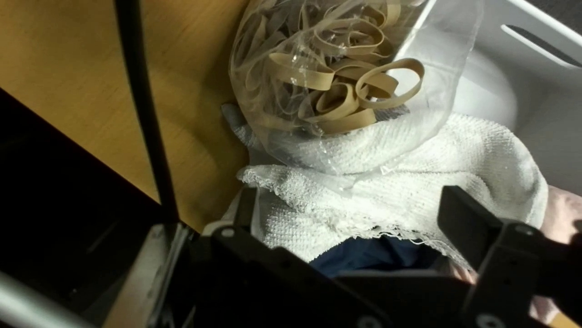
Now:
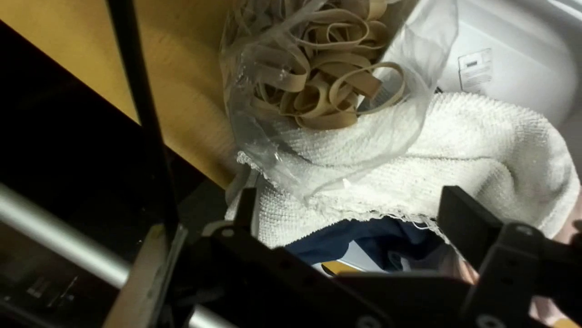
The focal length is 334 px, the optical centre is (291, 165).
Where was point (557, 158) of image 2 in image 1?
[524, 161]
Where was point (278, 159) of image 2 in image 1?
[289, 173]
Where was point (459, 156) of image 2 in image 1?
[442, 169]
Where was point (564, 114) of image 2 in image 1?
hidden
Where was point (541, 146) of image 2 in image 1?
[509, 153]
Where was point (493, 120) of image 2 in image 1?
[467, 134]
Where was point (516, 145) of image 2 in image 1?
[486, 156]
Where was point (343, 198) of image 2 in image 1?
[351, 212]
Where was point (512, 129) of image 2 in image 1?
[481, 142]
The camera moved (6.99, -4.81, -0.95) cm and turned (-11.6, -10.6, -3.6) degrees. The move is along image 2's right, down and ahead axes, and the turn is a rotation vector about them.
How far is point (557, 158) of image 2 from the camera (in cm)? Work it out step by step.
In image 1: (524, 161)
Lens distortion: small
Without the rotation = (524, 161) rotated by (11.6, 10.6, 3.6) degrees = (640, 105)
Disparity in x = 640 - 557 = 83 px
Pixels from centre = 640 - 291 = 349 px
Depth = (focal length * move right - pixels from centre * move ahead) / disparity = (334 * 6.99 - 349 * (-0.95)) / 83 = (2334.66 - (-331.55)) / 83 = 2666.21 / 83 = 32.1 cm
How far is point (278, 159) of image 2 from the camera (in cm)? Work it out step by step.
In image 1: (289, 173)
Lens distortion: small
Without the rotation = (289, 173) rotated by (11.6, 10.6, 3.6) degrees = (354, 106)
Disparity in x = 354 - 278 = 76 px
Pixels from centre = 354 - 291 = 63 px
Depth = (focal length * move right - pixels from centre * move ahead) / disparity = (334 * 6.99 - 63 * (-0.95)) / 76 = (2334.66 - (-59.85)) / 76 = 2394.51 / 76 = 31.5 cm
